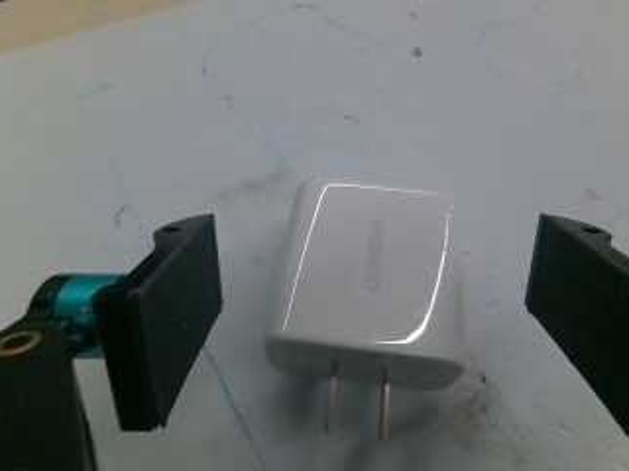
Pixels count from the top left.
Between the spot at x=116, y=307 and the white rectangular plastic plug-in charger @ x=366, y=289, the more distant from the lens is the white rectangular plastic plug-in charger @ x=366, y=289.
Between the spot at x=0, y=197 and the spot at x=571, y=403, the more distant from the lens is the spot at x=0, y=197.
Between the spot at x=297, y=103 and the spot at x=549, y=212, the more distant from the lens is the spot at x=297, y=103.
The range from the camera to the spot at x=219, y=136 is 17cm.
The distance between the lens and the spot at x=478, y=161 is 16cm.
